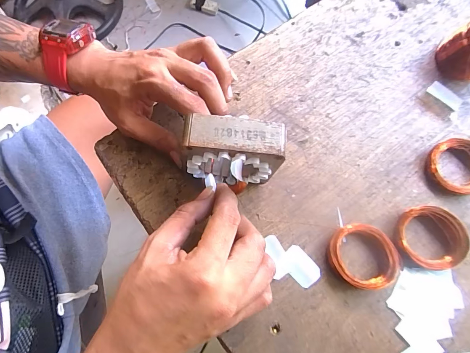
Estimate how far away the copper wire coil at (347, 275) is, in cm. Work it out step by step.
Opposite edges: (327, 257), (399, 257)
True size ≈ 6.0 cm
Size in pixels = 399 − 327 = 72 px
Focal length ≈ 290 px
Depth = focal length × true size ÷ size in pixels = 290 × 6.0 ÷ 72 = 24.2 cm
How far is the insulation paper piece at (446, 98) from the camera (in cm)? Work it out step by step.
Opposite edges: (430, 85), (460, 106)
True size ≈ 3.7 cm
Size in pixels = √((460 − 430)² + (106 − 85)²) = 37 px
Depth = focal length × true size ÷ size in pixels = 290 × 3.7 ÷ 37 = 29.0 cm
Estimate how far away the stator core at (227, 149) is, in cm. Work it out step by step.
Opposite edges: (182, 144), (284, 157)
True size ≈ 8.2 cm
Size in pixels = √((284 − 182)² + (157 − 144)²) = 103 px
Depth = focal length × true size ÷ size in pixels = 290 × 8.2 ÷ 103 = 23.1 cm
